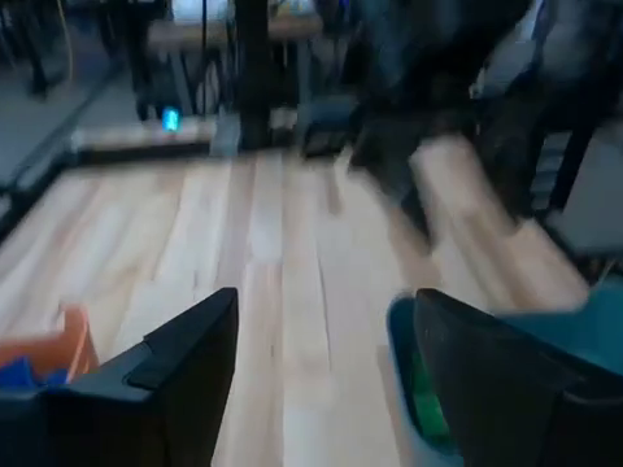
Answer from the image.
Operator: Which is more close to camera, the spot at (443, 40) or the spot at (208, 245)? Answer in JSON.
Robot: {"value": "spot at (443, 40)"}
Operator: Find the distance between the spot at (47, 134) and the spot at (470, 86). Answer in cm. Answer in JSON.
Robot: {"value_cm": 390.2}
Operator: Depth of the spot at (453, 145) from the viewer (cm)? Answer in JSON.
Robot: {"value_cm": 73.9}
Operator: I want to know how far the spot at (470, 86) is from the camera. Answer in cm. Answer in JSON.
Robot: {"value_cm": 26.3}
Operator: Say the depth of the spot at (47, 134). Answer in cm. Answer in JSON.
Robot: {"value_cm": 334.5}
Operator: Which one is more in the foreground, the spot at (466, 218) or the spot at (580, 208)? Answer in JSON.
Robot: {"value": "spot at (466, 218)"}
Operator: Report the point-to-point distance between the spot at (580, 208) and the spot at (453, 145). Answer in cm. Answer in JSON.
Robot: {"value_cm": 173.7}
